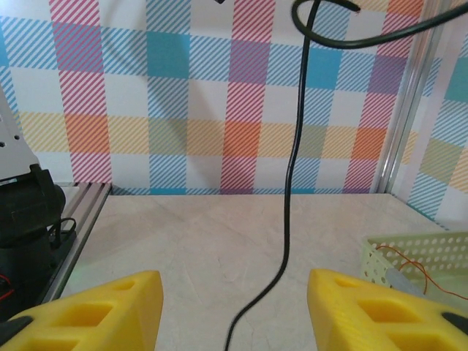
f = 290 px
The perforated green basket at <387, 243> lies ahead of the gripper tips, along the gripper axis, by 25.1 centimetres.
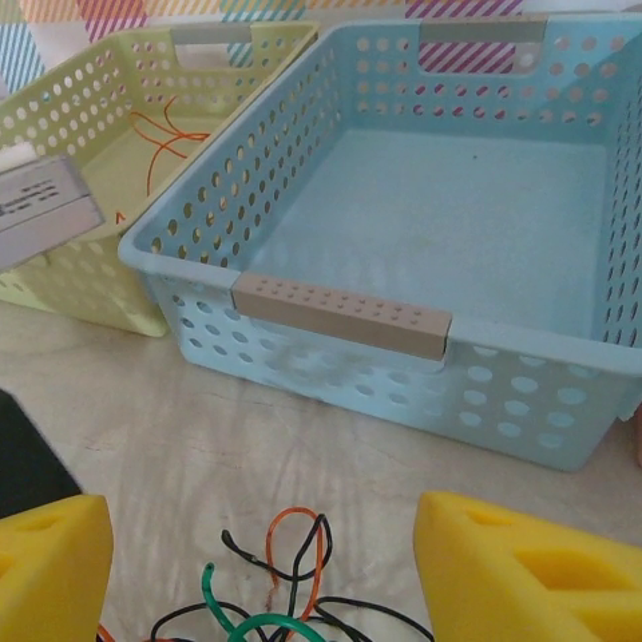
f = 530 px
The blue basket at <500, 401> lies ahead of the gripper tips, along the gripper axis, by 9.3 centimetres.
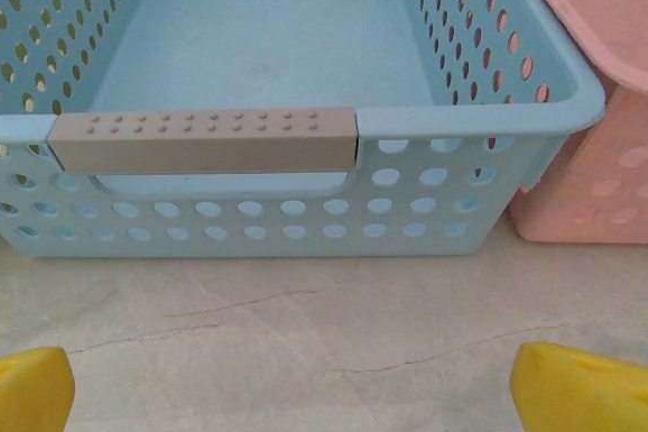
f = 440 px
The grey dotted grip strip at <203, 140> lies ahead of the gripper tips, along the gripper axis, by 3.7 centimetres.
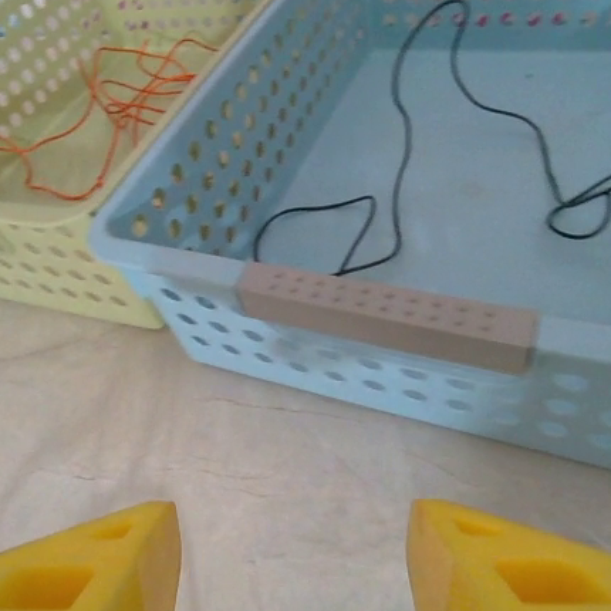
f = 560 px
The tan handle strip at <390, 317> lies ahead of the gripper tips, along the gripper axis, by 5.9 centimetres.
